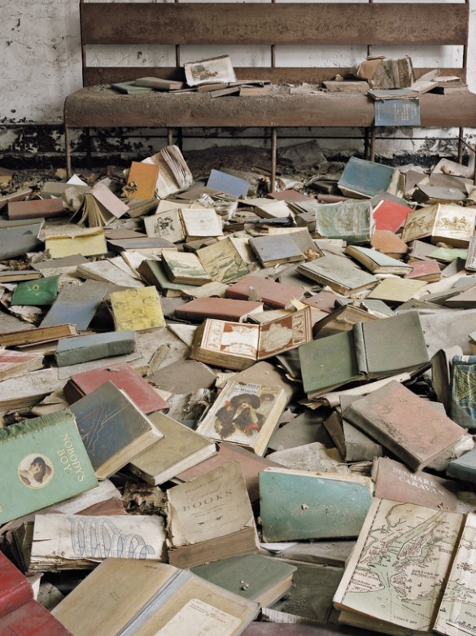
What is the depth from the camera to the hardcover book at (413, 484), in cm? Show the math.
Opposite edges: (371, 478), (453, 493)
Physical span across the line of sight ≈ 24.0 cm
Apparent span = √((453 - 371)² + (493 - 478)²) = 83 px
Focal length ≈ 730 px
Depth = focal length · physical span / apparent span = 730 · 24.0 / 83 = 211.1 cm
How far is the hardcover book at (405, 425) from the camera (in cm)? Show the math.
Opposite edges: (364, 395), (446, 456)
Physical span across the line of sight ≈ 31.6 cm
Apparent span = √((446 - 364)² + (456 - 395)²) = 102 px
Depth = focal length · physical span / apparent span = 730 · 31.6 / 102 = 226.2 cm
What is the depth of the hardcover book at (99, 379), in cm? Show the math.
Opposite edges: (63, 389), (167, 404)
Physical span across the line of sight ≈ 36.0 cm
Apparent span = √((167 - 63)² + (404 - 389)²) = 105 px
Depth = focal length · physical span / apparent span = 730 · 36.0 / 105 = 250.3 cm
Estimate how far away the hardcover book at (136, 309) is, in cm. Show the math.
Opposite edges: (110, 309), (162, 309)
Physical span across the line of sight ≈ 23.0 cm
Apparent span = 162 - 110 = 52 px
Depth = focal length · physical span / apparent span = 730 · 23.0 / 52 = 322.9 cm
